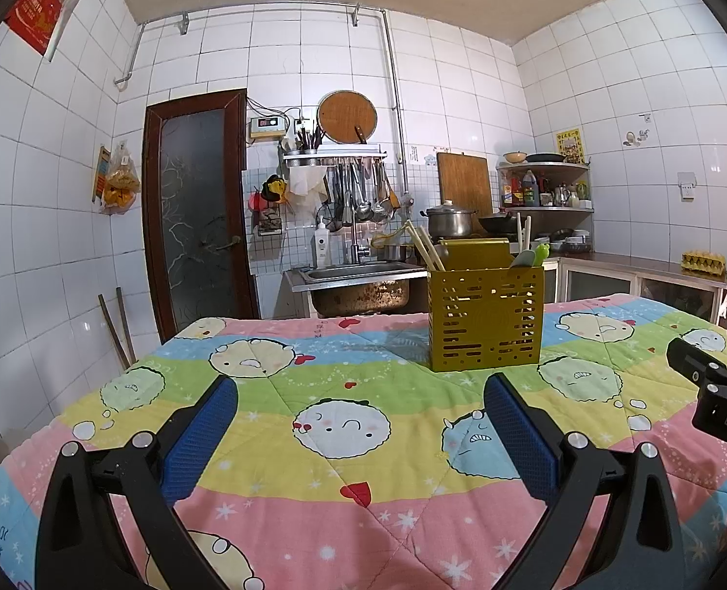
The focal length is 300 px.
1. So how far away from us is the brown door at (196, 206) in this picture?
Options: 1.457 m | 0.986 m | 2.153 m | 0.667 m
1.457 m
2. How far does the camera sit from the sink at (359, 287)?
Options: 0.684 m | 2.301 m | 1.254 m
1.254 m
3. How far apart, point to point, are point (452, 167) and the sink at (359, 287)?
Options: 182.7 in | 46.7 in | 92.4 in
46.7 in
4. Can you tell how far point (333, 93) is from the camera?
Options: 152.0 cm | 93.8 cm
152.0 cm
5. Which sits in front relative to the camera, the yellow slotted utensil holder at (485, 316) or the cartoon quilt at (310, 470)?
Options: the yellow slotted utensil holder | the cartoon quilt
the cartoon quilt
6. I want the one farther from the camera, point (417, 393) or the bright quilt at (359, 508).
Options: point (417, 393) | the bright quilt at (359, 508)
point (417, 393)
